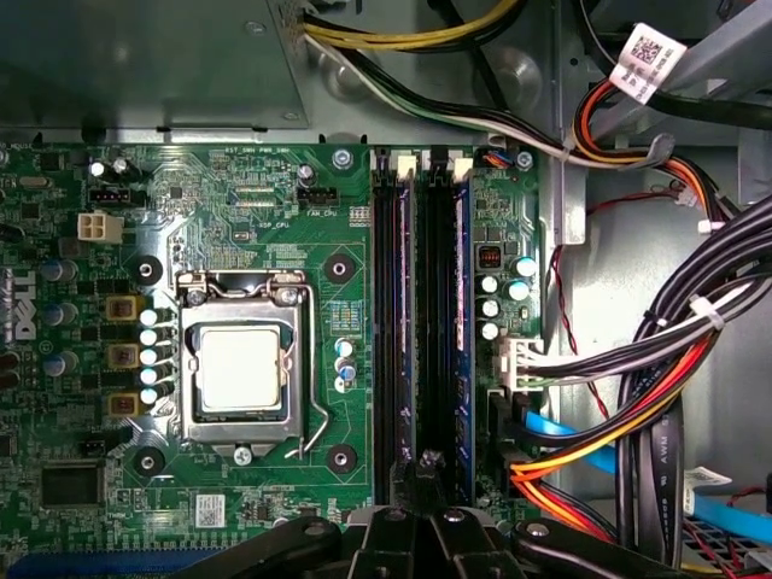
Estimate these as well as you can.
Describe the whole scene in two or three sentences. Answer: The inside of a desktop computer case is seen from above, with a circuit board that has an uncovered CPU in its socket and memory modules in the slots beside it. Bundles of cables run down the right side over bare metal. A black gripper pokes in from the bottom edge.
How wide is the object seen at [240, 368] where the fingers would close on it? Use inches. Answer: 1.8
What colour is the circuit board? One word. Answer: Green
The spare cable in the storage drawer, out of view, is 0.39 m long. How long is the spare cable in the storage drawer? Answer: The spare cable is 0.39 m long.
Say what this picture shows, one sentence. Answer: An opened desktop PC viewed from above, with a black gripper at the bottom edge of the frame.
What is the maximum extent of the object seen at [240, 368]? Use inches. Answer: 2.6
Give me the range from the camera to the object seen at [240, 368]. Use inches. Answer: 7.1
